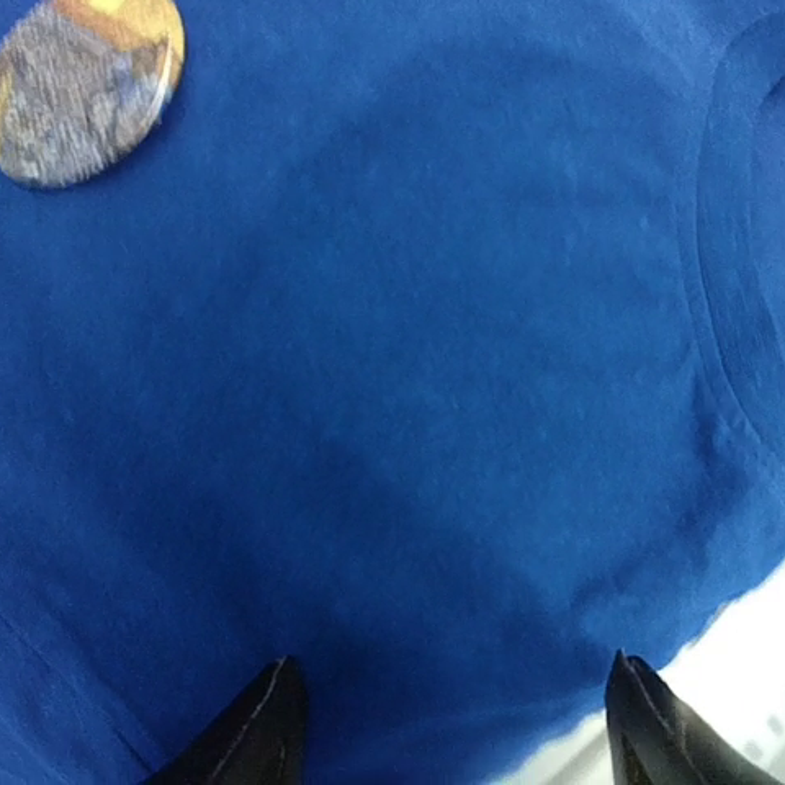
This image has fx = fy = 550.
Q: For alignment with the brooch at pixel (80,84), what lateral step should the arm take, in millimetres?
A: Left by 67 millimetres.
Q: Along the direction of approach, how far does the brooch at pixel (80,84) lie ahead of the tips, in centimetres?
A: 2.6 centimetres.
